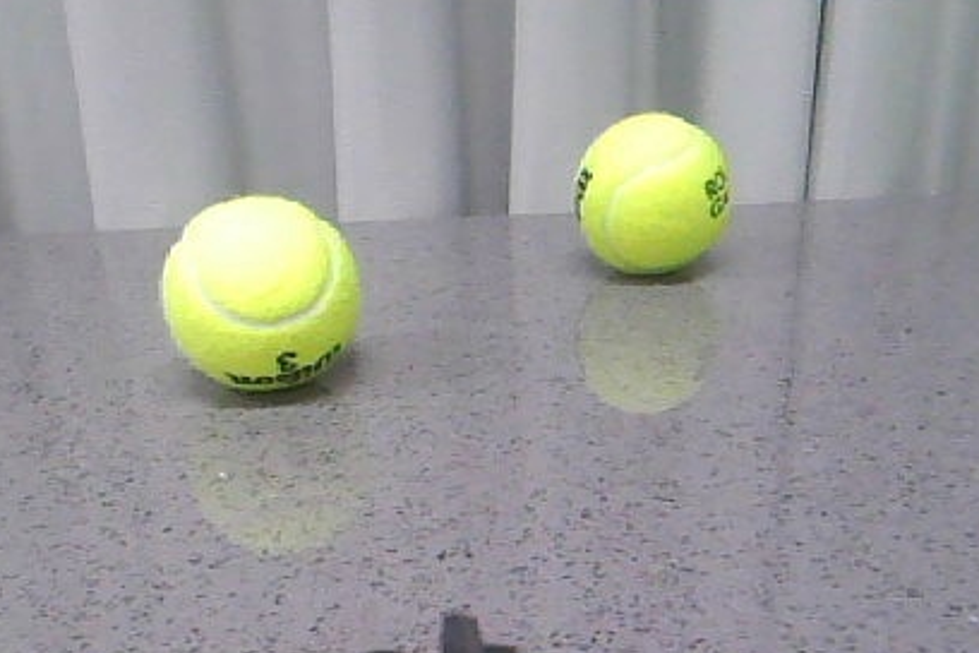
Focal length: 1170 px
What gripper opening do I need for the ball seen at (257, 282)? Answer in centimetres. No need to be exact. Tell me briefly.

7cm, roughly.

